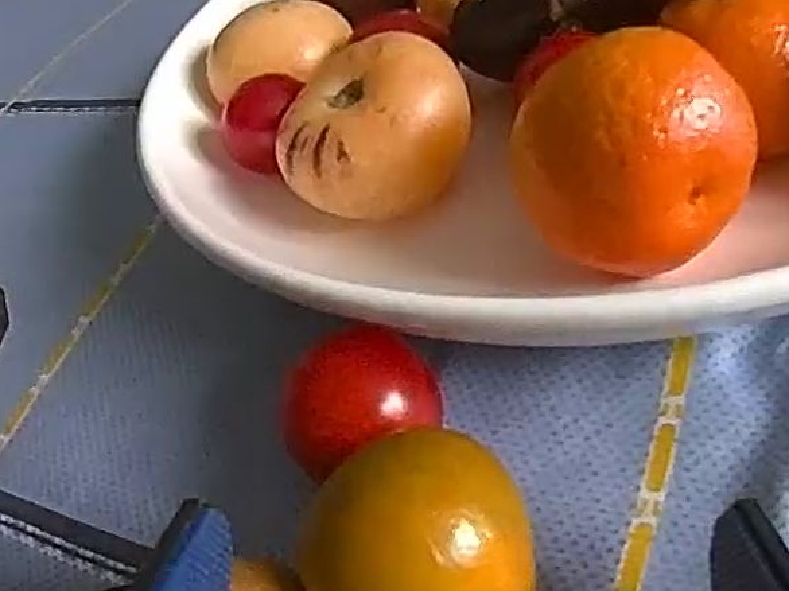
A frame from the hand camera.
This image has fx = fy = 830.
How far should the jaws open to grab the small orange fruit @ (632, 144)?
4.6cm
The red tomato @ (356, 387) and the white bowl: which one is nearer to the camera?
the red tomato
